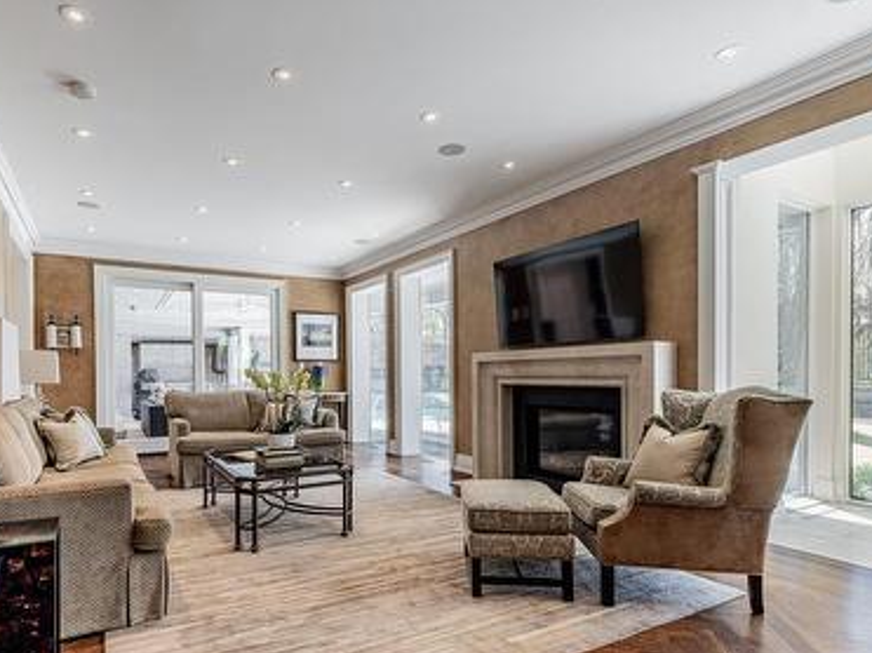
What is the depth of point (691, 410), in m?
3.072
